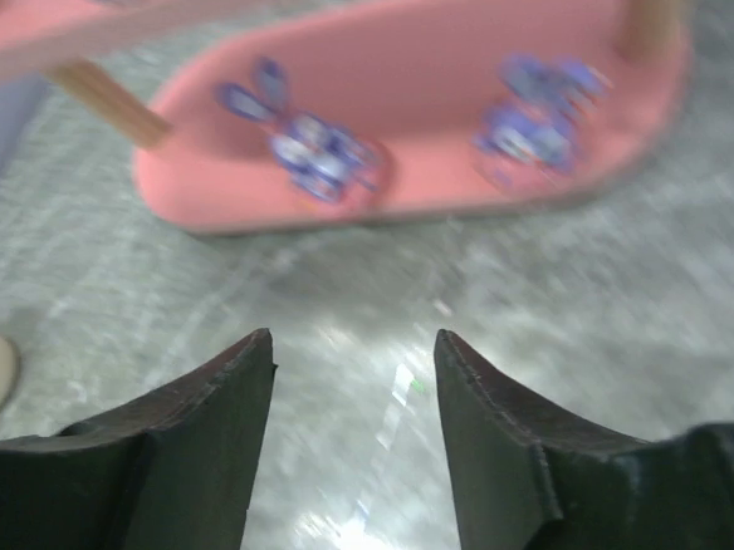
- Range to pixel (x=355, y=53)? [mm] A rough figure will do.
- 358 millimetres
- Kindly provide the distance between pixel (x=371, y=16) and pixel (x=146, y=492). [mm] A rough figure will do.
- 372 millimetres
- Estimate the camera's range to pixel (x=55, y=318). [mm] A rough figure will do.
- 422 millimetres
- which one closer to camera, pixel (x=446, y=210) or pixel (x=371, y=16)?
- pixel (x=446, y=210)
